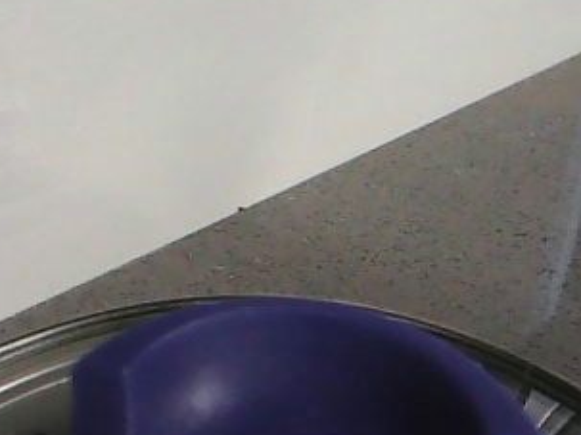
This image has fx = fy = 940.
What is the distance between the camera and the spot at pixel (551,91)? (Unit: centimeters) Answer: Approx. 65.3 centimeters.
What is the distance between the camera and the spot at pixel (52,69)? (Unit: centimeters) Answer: Approx. 37.9 centimeters.
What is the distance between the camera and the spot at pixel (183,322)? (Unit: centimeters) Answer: Approx. 11.7 centimeters.
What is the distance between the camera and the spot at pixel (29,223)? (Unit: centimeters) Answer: Approx. 40.7 centimeters.
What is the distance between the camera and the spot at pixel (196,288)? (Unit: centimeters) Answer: Approx. 44.8 centimeters.
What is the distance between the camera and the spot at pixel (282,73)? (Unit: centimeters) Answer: Approx. 48.1 centimeters.
